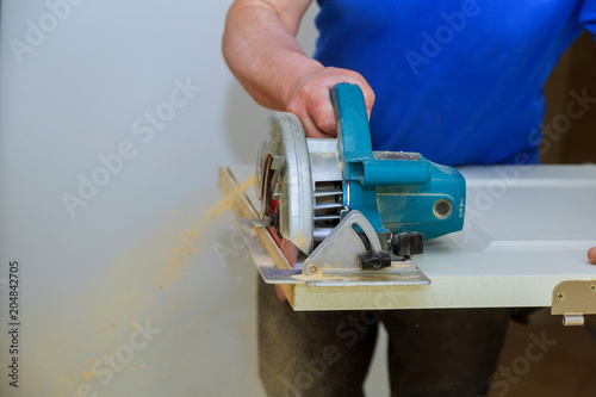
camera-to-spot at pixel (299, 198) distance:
110 cm
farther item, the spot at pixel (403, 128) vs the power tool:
the spot at pixel (403, 128)
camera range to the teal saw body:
113 cm
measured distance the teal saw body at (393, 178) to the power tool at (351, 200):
6 cm
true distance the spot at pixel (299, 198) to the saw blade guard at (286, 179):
3 cm
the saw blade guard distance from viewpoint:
111 cm
